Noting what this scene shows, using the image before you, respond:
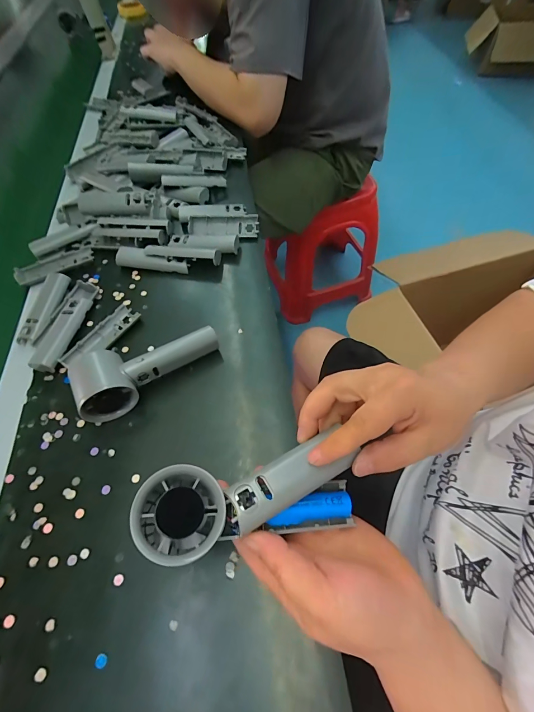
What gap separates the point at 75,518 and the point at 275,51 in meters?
0.873

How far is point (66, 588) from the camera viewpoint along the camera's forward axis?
0.273 meters

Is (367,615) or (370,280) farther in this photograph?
(370,280)

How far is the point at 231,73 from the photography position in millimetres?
635

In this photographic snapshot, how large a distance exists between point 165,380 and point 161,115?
1.985 feet

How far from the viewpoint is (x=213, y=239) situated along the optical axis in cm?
47.7

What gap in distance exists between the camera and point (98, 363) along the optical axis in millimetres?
329

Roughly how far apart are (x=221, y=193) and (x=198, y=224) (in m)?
0.100

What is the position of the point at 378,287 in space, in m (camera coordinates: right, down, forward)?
(0.476, -0.292, 1.380)

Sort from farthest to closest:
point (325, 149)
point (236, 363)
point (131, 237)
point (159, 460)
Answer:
point (325, 149), point (131, 237), point (236, 363), point (159, 460)

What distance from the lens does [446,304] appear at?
88.5cm

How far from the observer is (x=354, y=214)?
3.457 ft

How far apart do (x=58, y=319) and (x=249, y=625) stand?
399 mm

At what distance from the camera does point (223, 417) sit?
1.157 ft

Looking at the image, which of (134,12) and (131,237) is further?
(134,12)

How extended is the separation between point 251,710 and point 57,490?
0.248 metres

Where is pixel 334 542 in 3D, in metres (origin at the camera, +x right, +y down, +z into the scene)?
(0.050, 0.137, 0.236)

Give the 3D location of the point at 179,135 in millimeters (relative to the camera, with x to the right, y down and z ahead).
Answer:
(-177, -446, 658)

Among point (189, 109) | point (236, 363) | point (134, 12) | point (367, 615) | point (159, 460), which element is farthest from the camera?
point (134, 12)

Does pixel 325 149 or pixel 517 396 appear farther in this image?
pixel 325 149

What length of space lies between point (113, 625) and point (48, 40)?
1.837m

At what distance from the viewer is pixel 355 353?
2.041 feet

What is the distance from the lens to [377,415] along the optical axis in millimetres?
215
